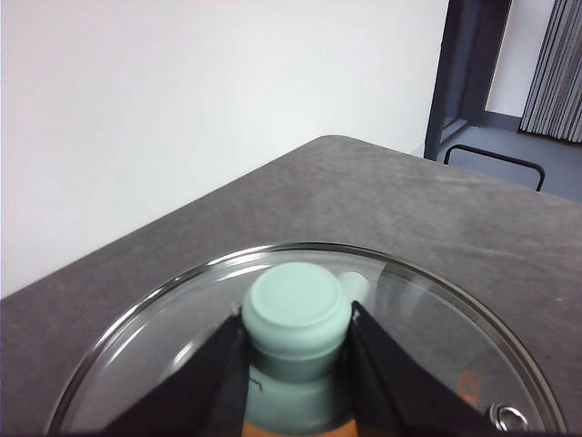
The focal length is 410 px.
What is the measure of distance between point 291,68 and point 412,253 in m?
0.413

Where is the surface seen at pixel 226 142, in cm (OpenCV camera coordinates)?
(-12.1, -13.0, 70.2)

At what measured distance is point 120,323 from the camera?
157 millimetres

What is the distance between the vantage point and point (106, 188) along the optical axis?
558 millimetres

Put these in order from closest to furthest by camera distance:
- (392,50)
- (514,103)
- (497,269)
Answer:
(497,269) → (392,50) → (514,103)

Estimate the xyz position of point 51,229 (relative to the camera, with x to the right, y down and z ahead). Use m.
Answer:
(-0.308, 0.014, 0.519)

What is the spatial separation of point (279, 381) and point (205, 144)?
1.974 feet

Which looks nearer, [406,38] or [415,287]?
[415,287]

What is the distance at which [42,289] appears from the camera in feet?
1.672

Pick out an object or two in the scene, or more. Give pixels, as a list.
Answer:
- lid (436, 328)

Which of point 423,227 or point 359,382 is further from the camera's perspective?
point 423,227

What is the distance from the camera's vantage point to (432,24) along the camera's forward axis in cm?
118.5

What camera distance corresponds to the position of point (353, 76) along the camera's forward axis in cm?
94.5

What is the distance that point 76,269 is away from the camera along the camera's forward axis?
0.541 meters

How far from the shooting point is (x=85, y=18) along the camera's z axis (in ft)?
1.511

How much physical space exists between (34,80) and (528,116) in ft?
10.984

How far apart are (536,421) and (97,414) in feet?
0.449

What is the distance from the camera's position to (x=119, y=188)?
573 mm
